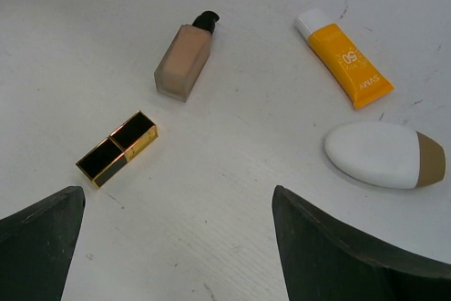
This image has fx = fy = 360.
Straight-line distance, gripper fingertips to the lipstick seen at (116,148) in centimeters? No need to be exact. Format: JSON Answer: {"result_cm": 17}
